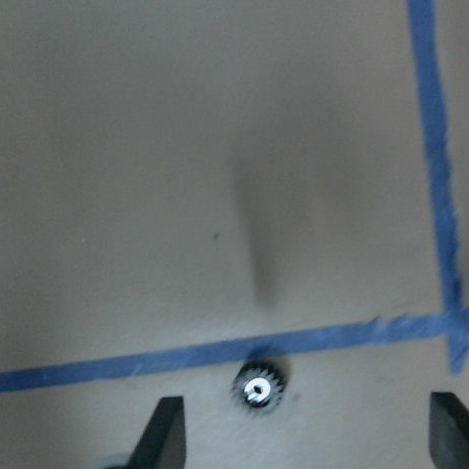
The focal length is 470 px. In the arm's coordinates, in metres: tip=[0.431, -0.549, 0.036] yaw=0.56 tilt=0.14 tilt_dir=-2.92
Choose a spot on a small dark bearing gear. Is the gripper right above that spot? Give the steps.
Small dark bearing gear: pixel (258, 385)
Going straight down, the gripper lands at: (311, 369)
Error right in the image ~ -0.023 m
Error up in the image ~ -0.008 m
Image right, in the arm's axes = (cos(yaw), sin(yaw)) = (cos(0.56), sin(0.56)) = (0.847, 0.531)
Image up, in the arm's axes = (-sin(yaw), cos(yaw)) = (-0.531, 0.847)
Move = error right * image right + error up * image up = -0.023 * (0.847, 0.531) + (-0.008) * (-0.531, 0.847) = (-0.015, -0.019) m
New position = tip + move = (0.431, -0.549) + (-0.015, -0.019) = (0.416, -0.568) m
Length of the move = sqrt((-0.015)**2 + (-0.019)**2) = 0.024 m
Lined up (within 0.02 m)? 0.024 >= 0.02, so no
